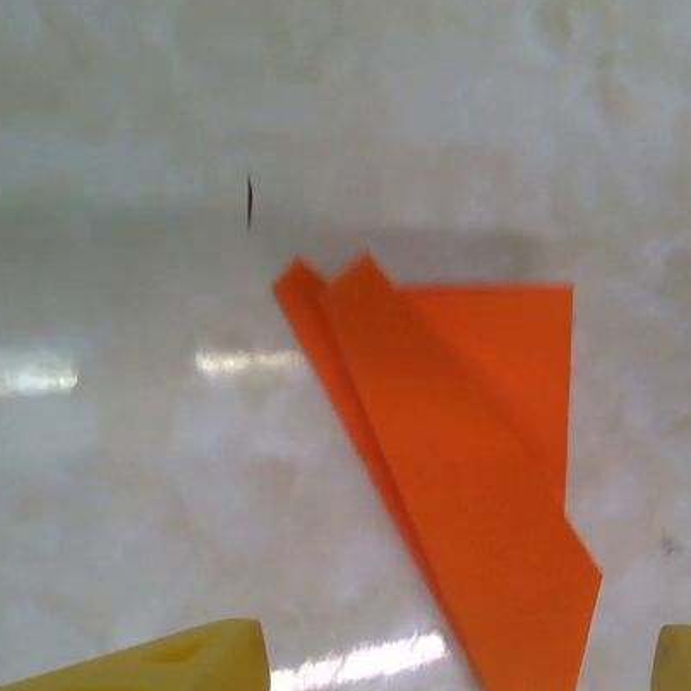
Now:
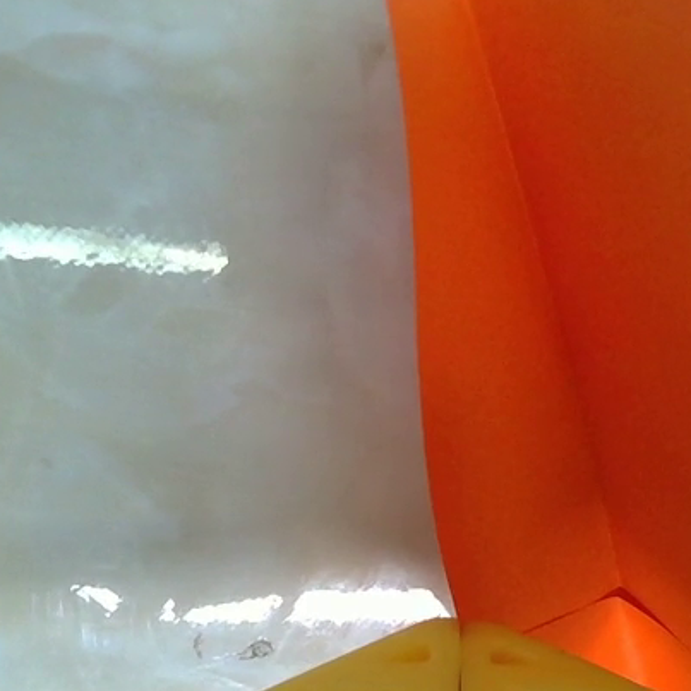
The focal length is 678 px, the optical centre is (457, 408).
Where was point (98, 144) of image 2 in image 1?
[22, 420]
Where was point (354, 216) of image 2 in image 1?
[187, 434]
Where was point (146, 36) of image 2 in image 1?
[47, 355]
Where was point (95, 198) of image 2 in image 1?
[22, 451]
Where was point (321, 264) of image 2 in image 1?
[170, 465]
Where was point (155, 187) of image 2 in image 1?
[60, 438]
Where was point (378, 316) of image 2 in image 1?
[210, 489]
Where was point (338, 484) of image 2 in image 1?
[198, 595]
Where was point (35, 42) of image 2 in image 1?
out of view
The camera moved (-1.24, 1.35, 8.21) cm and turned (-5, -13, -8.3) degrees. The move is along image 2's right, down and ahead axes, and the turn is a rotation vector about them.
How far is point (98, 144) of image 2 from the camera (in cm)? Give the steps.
Match in image 1: (22, 420)
Lens distortion: small
Without the rotation = (22, 420) rotated by (5, 13, 8.3) degrees = (219, 316)
Shift in y = 316 - 144 = 172 px
Pixels from centre = 316 - 408 = -92 px
Depth = (focal length * move down - pixels from centre * move ahead) / shift = (678 * 1.35 - (-92) * 8.21) / 172 = (915.3 - (-755.32)) / 172 = 1670.62 / 172 = 9.7 cm
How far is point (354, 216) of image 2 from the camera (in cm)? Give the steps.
Match in image 1: (187, 434)
Lens distortion: small
Without the rotation = (187, 434) rotated by (5, 13, 8.3) degrees = (356, 349)
Shift in y = 349 - 216 = 133 px
Pixels from centre = 349 - 408 = -59 px
Depth = (focal length * move down - pixels from centre * move ahead) / shift = (678 * 1.35 - (-59) * 8.21) / 133 = (915.3 - (-484.39)) / 133 = 1399.69 / 133 = 10.5 cm
